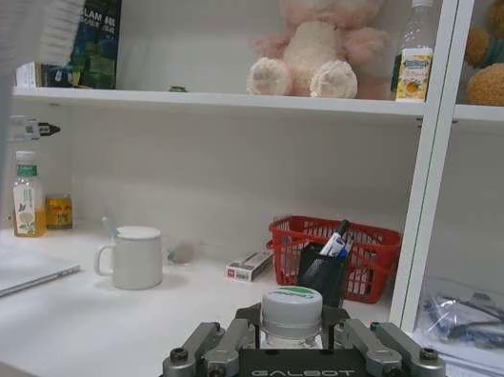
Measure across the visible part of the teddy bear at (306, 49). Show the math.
Physical size ≈ 22.9 cm
Edge pixels: (256, 49), (383, 49)
Size in pixels = 383 - 256 = 127 px
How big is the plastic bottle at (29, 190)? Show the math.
Physical size ≈ 20.1 cm
Edge pixels: (29, 151), (29, 236)
Size in pixels = 236 - 151 = 85 px
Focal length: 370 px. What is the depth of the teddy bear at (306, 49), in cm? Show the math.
Distance = focal length · physical size / size in pixels = 370 · 22.9 / 127 = 66.7 cm
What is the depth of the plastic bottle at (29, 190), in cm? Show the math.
Distance = focal length · physical size / size in pixels = 370 · 20.1 / 85 = 87.5 cm
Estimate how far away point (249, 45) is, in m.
0.835
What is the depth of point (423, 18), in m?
0.596
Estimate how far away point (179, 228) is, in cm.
99.4
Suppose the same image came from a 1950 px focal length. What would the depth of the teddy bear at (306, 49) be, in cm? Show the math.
Distance = focal length · physical size / size in pixels = 1950 · 22.9 / 127 = 351.6 cm
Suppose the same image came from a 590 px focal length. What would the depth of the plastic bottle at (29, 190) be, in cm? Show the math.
Distance = focal length · physical size / size in pixels = 590 · 20.1 / 85 = 139.5 cm
